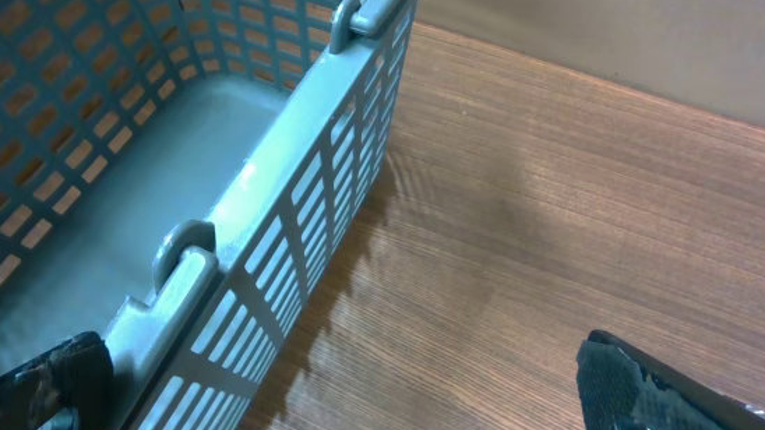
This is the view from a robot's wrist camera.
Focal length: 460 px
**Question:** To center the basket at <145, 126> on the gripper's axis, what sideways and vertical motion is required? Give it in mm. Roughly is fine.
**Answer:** Move 206 mm to the left and 64 mm down.

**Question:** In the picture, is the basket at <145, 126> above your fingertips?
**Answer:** Yes.

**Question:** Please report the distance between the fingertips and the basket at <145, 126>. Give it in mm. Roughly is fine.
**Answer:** That's about 431 mm.

